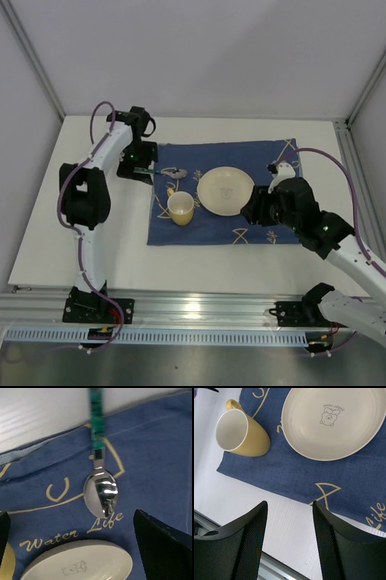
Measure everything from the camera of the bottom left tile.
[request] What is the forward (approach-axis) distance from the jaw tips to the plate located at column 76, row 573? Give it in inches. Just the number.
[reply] 2.1
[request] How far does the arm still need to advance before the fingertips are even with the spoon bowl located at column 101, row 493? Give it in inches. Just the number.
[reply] 3.1
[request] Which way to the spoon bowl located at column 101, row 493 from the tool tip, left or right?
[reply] right
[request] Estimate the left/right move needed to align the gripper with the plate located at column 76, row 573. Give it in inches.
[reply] 0.3 right
